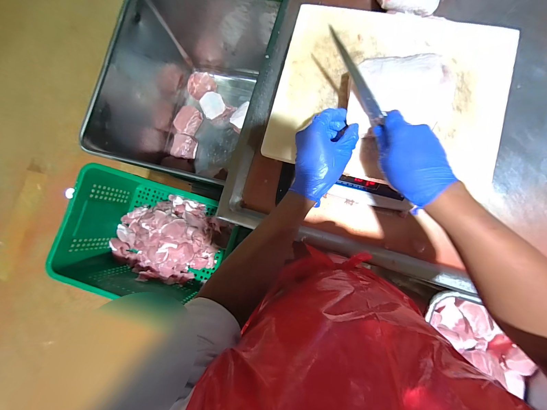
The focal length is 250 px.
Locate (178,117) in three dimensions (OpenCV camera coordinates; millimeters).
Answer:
(-501, -463, 1307)

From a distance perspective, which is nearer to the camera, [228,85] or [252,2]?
[252,2]

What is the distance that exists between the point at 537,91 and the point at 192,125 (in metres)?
1.287

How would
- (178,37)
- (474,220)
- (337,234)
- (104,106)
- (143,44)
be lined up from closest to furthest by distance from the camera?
(474,220), (337,234), (104,106), (143,44), (178,37)

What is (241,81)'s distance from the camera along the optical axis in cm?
146.9

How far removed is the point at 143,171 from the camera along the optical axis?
156.8 cm

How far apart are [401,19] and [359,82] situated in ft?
0.721

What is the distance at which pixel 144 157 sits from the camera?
3.899 feet

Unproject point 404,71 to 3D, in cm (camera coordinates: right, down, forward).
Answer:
(20.0, -20.5, 37.9)

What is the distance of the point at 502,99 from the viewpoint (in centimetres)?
40.4

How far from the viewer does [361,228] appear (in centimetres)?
58.6

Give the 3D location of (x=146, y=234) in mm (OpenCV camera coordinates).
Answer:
(-453, 106, 882)

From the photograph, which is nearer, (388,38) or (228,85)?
(388,38)

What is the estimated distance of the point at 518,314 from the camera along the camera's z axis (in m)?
0.263

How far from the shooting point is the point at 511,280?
261 mm

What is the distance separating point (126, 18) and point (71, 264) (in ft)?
3.000

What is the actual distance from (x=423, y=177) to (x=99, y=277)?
0.947m

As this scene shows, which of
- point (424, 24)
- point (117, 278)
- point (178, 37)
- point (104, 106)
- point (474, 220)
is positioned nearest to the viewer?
point (474, 220)

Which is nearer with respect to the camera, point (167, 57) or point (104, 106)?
point (104, 106)

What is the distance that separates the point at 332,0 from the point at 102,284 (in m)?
1.063

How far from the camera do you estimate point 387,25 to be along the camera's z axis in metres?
0.449

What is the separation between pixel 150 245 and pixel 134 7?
0.907 m

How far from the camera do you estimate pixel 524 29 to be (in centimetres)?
59.0
